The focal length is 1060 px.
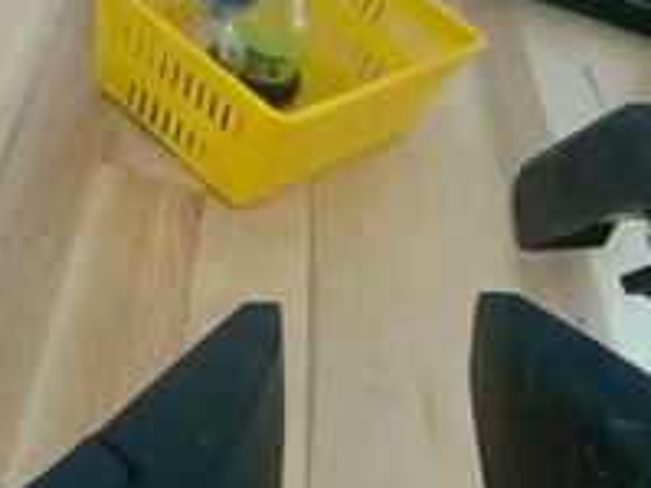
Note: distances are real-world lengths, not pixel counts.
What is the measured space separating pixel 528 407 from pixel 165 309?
0.288 metres

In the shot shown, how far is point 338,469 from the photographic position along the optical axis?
0.345 metres

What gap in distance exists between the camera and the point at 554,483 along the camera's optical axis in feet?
0.276

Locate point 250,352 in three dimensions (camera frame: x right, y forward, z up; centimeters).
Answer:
(-0.6, 9.1, -0.9)

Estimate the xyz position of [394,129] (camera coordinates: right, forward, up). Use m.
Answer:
(0.031, 0.479, 0.053)

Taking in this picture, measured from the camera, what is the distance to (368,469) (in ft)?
1.146

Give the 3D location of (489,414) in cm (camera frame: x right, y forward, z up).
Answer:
(1.5, 10.0, -1.5)

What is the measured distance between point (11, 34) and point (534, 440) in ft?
1.349

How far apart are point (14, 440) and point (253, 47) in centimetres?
20.8

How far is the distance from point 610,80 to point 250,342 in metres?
0.581

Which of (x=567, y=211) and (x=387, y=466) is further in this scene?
(x=387, y=466)

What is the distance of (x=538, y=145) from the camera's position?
0.546 meters

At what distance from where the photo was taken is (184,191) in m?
0.418

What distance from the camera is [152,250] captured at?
386 millimetres

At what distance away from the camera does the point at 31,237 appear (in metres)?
0.369

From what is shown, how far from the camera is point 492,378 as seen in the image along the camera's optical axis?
9.9 centimetres

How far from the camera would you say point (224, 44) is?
42.4cm

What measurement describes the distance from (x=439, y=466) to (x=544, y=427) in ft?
0.925

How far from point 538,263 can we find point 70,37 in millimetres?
230
